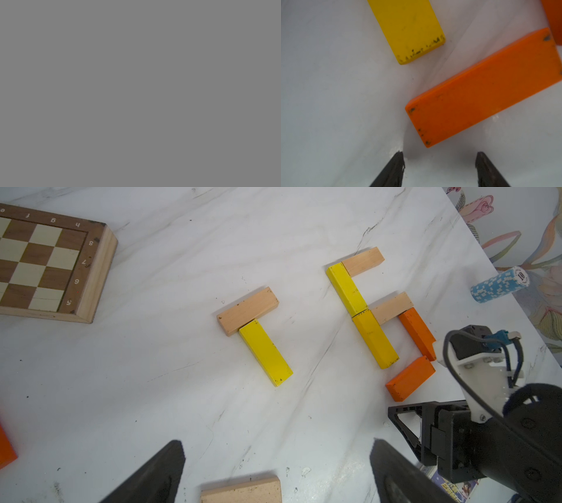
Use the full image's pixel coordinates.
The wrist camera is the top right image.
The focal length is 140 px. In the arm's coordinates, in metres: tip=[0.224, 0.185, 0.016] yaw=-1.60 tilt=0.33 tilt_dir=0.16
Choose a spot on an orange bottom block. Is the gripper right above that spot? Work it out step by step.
Orange bottom block: at (484, 86)
Where the gripper would land: (440, 153)
Gap right in the picture: about 0.028 m
Gap up in the picture: about 0.051 m
Picture right, in the arm's axes = (cos(yaw), sin(yaw)) = (cos(-1.60), sin(-1.60)) = (-0.029, -1.000)
Picture up, in the arm's axes = (-sin(yaw), cos(yaw)) = (1.000, -0.029)
Move = gap right * picture right + gap up * picture up = 0.028 * (-0.029, -1.000) + 0.051 * (1.000, -0.029) = (0.050, -0.029) m
Goal = tip + move = (0.224, 0.185) + (0.050, -0.029) = (0.274, 0.156) m
Distance to move = sqrt(0.050^2 + (-0.029)^2) = 0.058 m
Lined up (within 0.02 m)? 0.058 >= 0.02, so no
